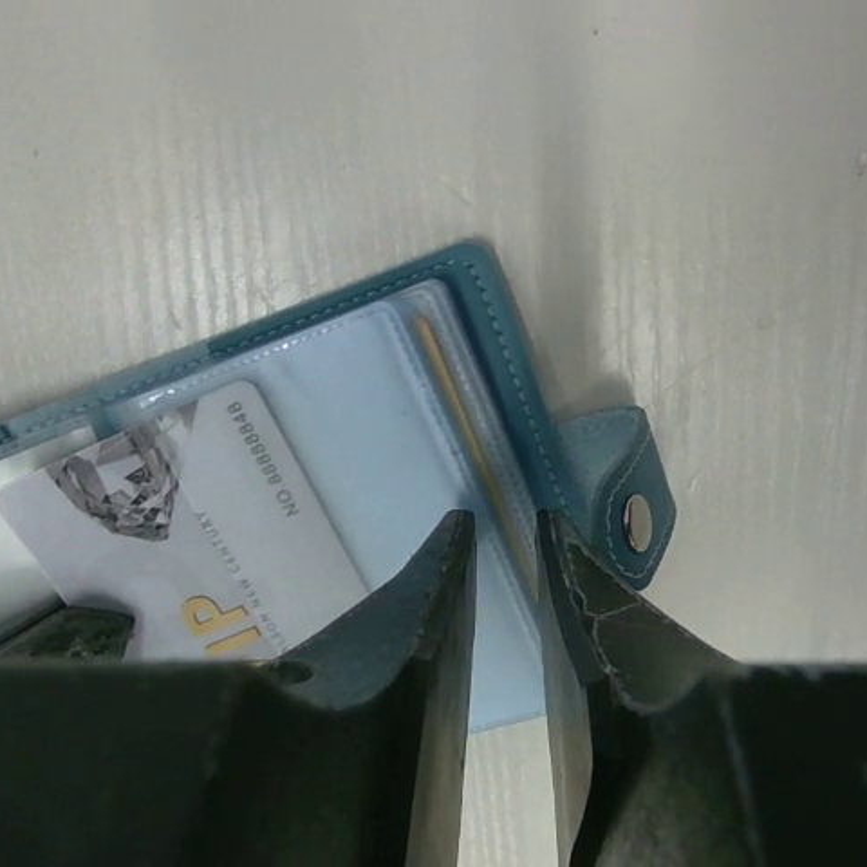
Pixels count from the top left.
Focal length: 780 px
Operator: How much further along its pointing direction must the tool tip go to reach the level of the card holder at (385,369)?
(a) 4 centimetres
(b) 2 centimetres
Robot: (b) 2 centimetres
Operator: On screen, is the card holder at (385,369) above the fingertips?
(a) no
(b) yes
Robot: (b) yes
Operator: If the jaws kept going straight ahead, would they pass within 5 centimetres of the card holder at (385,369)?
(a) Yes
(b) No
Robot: (a) Yes
